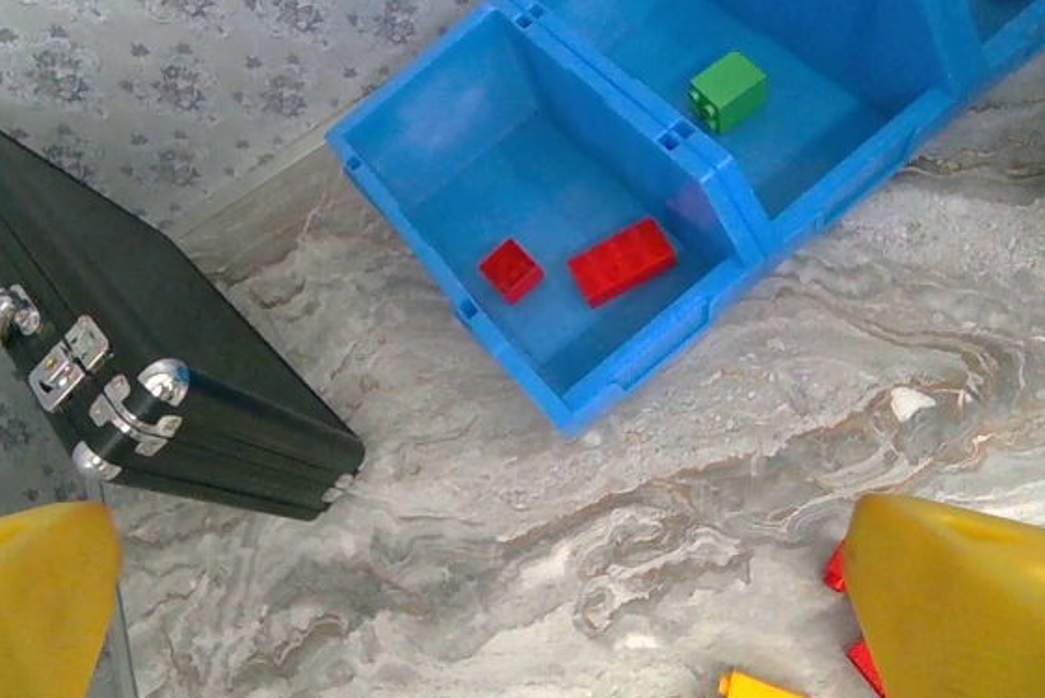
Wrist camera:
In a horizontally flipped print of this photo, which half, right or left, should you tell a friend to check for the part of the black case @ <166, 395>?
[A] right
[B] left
A

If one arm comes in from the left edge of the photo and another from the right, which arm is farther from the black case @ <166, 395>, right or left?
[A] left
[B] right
B

